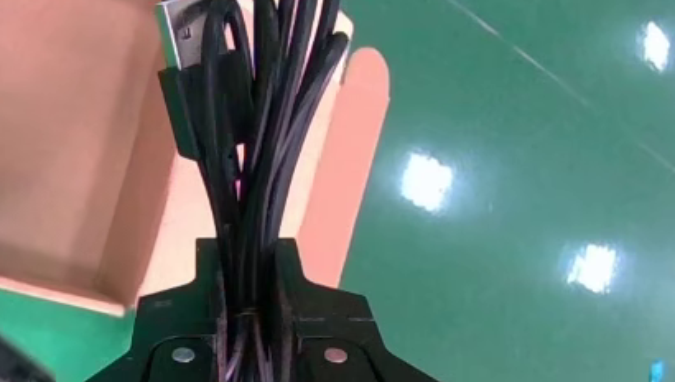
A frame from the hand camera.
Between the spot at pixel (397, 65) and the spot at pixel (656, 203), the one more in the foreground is the spot at pixel (397, 65).
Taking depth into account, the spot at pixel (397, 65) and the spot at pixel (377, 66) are 1.3 in apart.
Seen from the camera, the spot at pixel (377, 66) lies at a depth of 25.4 in.
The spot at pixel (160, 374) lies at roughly 4.0 in from the camera.
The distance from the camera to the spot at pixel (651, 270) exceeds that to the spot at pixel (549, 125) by 6.0 in.
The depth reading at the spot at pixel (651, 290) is 38.3 in.
